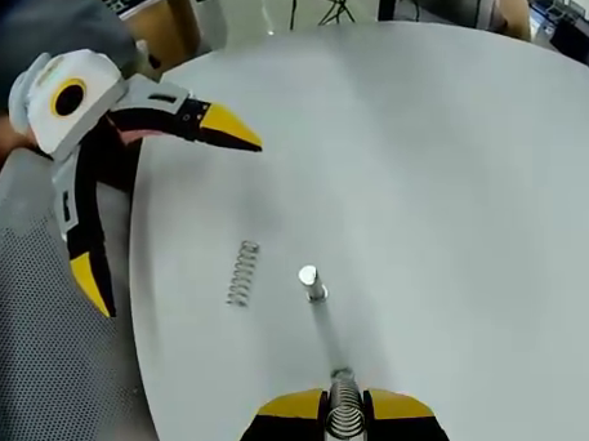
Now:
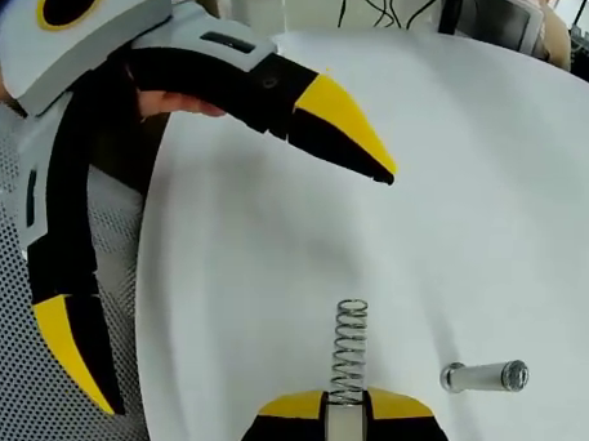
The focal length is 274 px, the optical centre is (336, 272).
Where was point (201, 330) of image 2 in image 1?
[168, 274]
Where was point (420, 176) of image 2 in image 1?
[310, 156]
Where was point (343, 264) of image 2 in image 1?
[248, 224]
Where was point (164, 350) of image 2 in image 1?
[147, 289]
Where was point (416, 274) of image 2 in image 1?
[295, 225]
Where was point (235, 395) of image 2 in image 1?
[185, 310]
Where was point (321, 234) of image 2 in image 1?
[237, 206]
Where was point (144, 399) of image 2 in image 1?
[135, 324]
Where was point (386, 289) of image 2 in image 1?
[273, 237]
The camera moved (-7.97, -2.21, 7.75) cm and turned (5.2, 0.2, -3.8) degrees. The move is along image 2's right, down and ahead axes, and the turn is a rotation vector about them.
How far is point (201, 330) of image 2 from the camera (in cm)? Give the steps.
In image 1: (168, 274)
Lens distortion: too large to triangulate
Depth by eye: about 13.9 cm
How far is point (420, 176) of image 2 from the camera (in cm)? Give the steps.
In image 1: (310, 156)
Lens distortion: too large to triangulate
Depth by eye: about 17.9 cm
